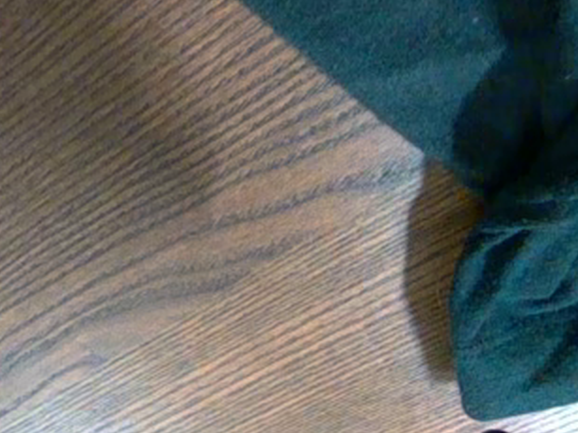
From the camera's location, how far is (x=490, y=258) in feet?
0.475

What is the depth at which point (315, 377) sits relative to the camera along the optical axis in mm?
171

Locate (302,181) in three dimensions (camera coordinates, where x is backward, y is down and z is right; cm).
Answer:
(-15.0, -0.8, 0.2)

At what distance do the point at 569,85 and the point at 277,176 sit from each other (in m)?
0.061

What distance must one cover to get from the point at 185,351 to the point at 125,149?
59mm

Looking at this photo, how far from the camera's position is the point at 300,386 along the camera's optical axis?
0.172 m

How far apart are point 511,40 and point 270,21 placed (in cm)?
4.9

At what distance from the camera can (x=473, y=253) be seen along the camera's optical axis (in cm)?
14.4

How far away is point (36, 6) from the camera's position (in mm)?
131

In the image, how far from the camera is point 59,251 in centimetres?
15.3

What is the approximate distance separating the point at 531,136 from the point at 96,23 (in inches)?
3.85

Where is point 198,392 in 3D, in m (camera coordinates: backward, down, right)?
(-0.171, 0.050, -0.026)

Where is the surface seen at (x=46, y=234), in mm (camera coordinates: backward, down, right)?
(-151, 5, -63)

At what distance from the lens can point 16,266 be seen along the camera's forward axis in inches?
6.05

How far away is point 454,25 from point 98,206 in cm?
9.0

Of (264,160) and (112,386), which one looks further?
(112,386)

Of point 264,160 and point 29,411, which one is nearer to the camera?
point 264,160

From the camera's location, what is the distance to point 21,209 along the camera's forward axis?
0.148 metres

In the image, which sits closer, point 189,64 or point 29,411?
point 189,64

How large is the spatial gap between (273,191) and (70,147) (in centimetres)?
5.1

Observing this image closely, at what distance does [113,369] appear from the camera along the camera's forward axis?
0.167 m
